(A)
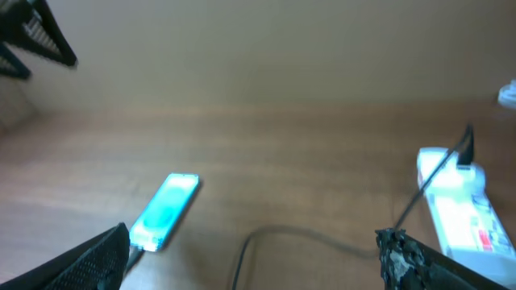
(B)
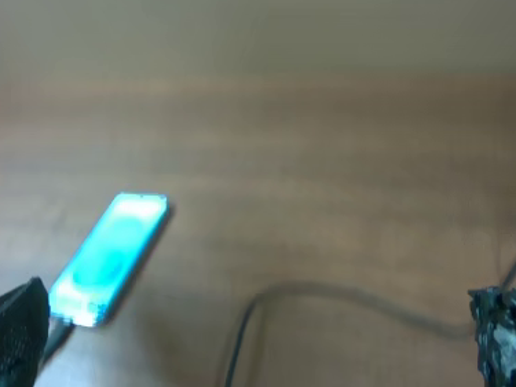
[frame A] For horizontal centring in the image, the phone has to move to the right.
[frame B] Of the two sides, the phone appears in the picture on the left.
